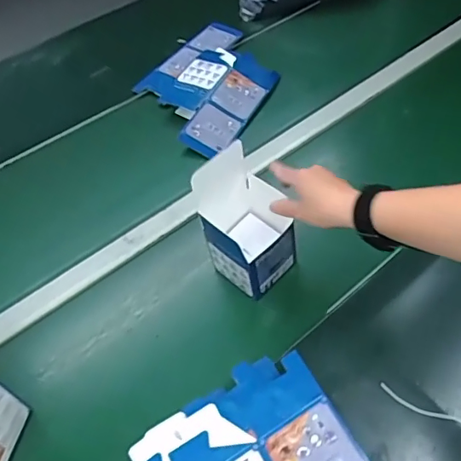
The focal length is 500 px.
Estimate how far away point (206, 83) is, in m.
0.865
